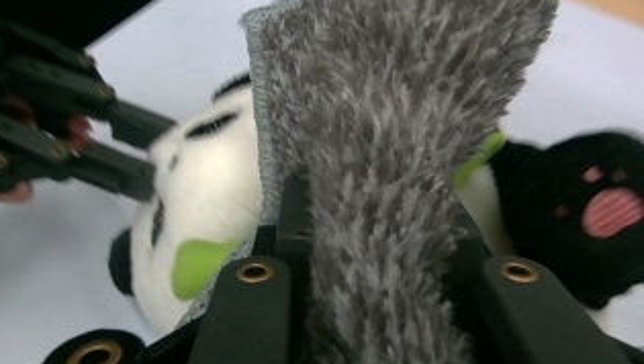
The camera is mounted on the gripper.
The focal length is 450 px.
Q1. Give the range difference of the spot at pixel x=68, y=58 relative to the grey fuzzy cloth at pixel x=403, y=135.
A1. Depth difference is 0.138 m.

Q2. How far off is the spot at pixel x=105, y=129 from whoever took this picture?
A2. It's roughly 0.350 m from the lens.

Q3. Looking at this photo, what's the depth of the spot at pixel x=201, y=27?
A3. 0.385 m.

Q4. in the picture how much farther away the spot at pixel x=13, y=279 is than the spot at pixel x=409, y=336
A4. Looks like 0.232 m.

Q5. Find the depth of the spot at pixel x=268, y=260.
A5. Roughly 0.078 m from the viewpoint.

Q6. Please report the distance between the lens and the spot at pixel x=397, y=166.
A6. Looks like 0.077 m.

